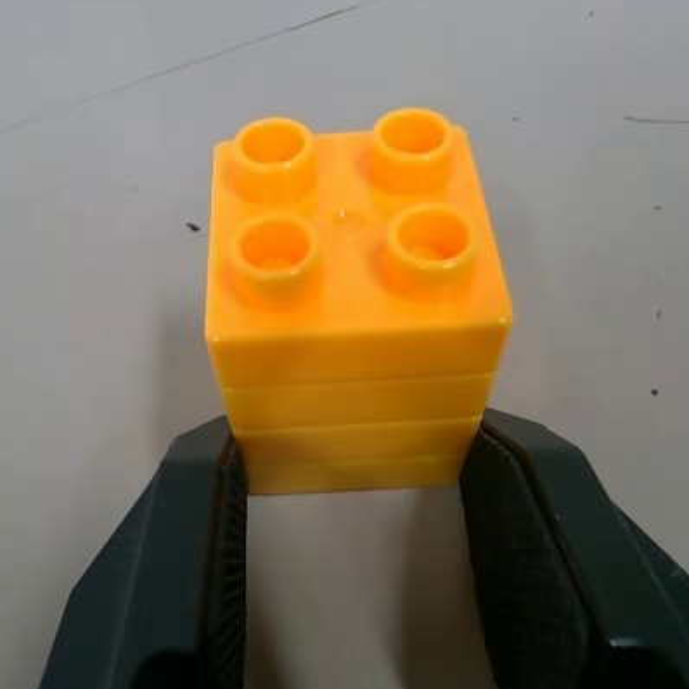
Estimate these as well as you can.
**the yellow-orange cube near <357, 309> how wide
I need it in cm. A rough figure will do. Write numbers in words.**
three centimetres

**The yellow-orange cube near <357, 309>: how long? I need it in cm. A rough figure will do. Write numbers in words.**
five centimetres

